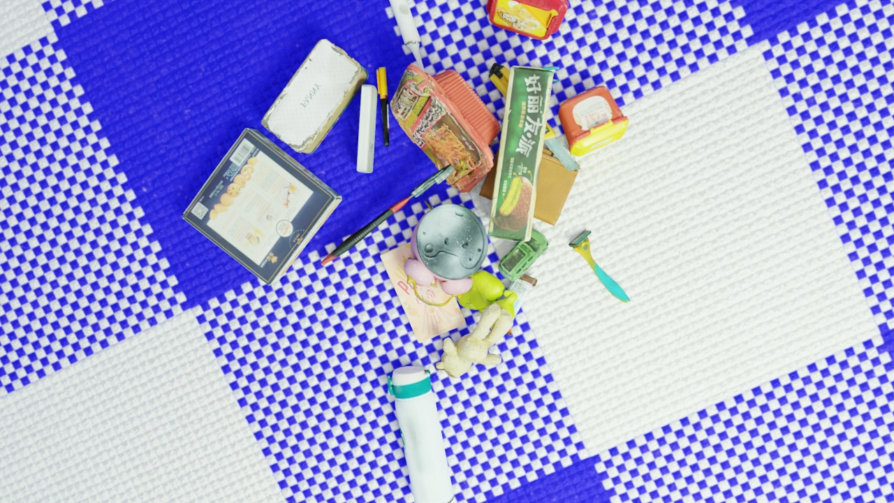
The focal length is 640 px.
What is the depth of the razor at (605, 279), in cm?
101.7
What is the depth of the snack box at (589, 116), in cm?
97.4
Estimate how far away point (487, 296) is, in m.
1.002
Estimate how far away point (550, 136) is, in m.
0.983
